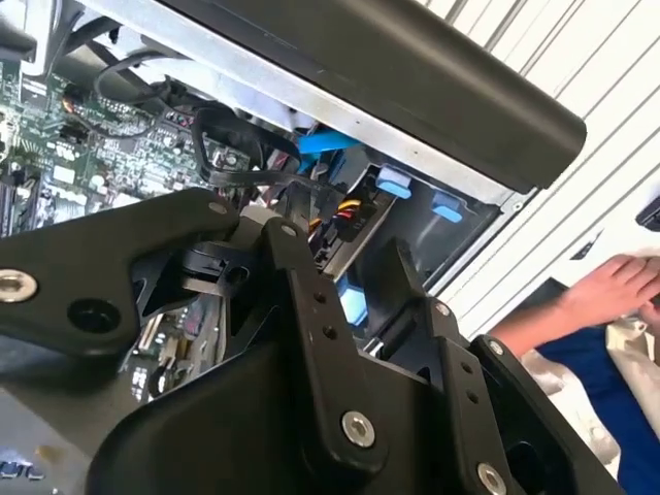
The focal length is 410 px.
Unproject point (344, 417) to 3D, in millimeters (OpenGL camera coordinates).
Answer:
(3, -28, -66)

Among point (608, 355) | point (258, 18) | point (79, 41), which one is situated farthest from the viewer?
point (608, 355)

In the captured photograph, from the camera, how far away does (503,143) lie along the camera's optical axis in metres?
0.17

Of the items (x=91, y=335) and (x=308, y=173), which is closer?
(x=91, y=335)

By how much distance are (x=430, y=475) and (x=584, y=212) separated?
444 millimetres

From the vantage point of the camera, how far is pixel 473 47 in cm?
14.8

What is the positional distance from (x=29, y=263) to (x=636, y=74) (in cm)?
42.2

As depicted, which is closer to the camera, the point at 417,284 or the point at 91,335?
the point at 91,335

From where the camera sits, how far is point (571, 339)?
78.4 centimetres

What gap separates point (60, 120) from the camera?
287mm

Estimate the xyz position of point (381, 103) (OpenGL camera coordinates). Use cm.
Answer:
(1.9, 5.2, -14.9)

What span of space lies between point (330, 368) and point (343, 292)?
15.9cm

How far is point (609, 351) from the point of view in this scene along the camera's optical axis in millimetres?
770

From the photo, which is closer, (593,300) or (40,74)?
(40,74)

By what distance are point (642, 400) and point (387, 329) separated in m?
0.82

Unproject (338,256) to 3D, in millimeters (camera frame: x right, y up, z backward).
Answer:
(6, -6, -221)

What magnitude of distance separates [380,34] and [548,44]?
245mm

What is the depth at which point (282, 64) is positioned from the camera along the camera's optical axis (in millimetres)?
136

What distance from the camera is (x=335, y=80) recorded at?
0.14 metres

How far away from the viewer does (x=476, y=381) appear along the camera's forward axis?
3.65 inches

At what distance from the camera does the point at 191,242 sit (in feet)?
0.31

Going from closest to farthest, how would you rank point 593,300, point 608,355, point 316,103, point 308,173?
point 316,103
point 308,173
point 593,300
point 608,355

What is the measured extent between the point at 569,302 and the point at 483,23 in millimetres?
543
